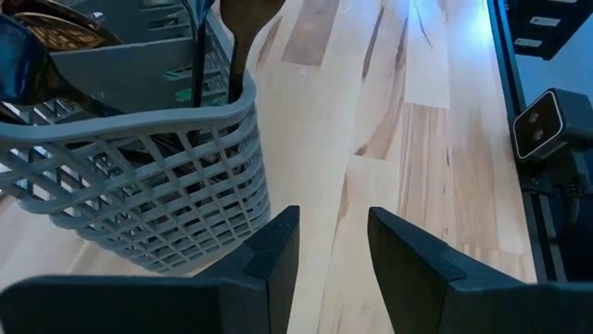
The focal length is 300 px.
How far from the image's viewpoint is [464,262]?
0.214ft

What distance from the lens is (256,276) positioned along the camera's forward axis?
6.0 centimetres

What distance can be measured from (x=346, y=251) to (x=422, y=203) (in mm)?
76

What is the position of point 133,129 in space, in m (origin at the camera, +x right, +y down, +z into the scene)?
(-0.053, -0.013, 0.096)

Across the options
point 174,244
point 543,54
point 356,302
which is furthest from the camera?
point 543,54

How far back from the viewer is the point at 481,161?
0.263 m

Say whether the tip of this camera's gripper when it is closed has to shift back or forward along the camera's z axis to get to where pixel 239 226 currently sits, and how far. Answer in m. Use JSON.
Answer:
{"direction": "forward", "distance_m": 0.082}

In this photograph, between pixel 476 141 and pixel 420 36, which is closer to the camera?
pixel 476 141

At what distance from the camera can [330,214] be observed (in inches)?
9.27

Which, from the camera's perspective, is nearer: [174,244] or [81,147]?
[81,147]

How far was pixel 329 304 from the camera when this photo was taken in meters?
0.201

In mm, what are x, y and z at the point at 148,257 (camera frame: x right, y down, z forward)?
(-84, 49, 166)

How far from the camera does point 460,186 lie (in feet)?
0.820

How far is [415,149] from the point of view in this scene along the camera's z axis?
10.59 inches

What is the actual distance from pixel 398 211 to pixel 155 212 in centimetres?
17.7

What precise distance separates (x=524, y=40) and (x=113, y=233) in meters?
0.739

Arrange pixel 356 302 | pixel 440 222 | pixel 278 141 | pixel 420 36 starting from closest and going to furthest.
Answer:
pixel 356 302 < pixel 440 222 < pixel 278 141 < pixel 420 36

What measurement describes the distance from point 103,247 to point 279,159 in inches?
5.95

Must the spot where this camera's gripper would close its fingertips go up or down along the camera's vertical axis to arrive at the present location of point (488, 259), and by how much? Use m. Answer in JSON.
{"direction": "down", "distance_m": 0.046}

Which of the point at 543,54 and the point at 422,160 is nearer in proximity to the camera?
the point at 422,160

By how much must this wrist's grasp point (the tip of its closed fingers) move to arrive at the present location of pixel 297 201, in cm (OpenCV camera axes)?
(-1.1, 0.6, 13.2)

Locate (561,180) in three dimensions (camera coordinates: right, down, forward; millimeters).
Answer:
(196, 8, 221)

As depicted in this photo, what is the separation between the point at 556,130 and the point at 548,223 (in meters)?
0.072

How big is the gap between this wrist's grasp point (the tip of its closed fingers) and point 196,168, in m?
0.059

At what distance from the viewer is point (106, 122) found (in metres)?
0.092

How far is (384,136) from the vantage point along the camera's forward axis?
10.89 inches

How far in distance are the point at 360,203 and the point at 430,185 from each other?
6.3 centimetres
